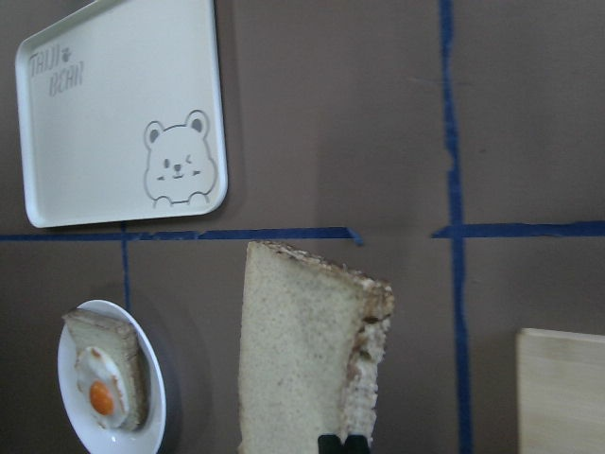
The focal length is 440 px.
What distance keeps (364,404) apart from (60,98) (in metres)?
0.623

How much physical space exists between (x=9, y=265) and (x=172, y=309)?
1.247ft

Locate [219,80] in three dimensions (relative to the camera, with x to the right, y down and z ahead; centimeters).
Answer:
(-8.6, -14.9, 44.9)

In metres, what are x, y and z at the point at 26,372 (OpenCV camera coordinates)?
(-0.435, 0.230, 0.684)

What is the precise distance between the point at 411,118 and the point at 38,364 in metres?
0.656

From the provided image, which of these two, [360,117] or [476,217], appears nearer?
[476,217]

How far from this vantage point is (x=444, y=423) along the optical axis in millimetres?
340

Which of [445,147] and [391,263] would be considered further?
[391,263]

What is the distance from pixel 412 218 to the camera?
348 mm

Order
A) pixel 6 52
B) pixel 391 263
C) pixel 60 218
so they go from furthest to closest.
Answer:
pixel 6 52 → pixel 60 218 → pixel 391 263

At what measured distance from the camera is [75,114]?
0.586 m

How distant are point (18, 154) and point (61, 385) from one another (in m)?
0.356

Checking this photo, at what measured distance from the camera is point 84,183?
1.898 ft

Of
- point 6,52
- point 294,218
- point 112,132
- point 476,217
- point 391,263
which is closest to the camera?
point 476,217

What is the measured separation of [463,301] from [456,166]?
0.101m

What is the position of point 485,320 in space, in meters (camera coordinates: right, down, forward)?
(0.134, 0.070, 0.321)

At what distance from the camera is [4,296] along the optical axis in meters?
0.713

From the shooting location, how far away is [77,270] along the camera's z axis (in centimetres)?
59.7

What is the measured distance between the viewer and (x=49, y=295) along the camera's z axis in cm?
63.9

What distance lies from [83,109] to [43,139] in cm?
10.7

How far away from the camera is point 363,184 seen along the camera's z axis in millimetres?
369

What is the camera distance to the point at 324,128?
38.7 centimetres

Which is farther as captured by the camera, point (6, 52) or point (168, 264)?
point (6, 52)
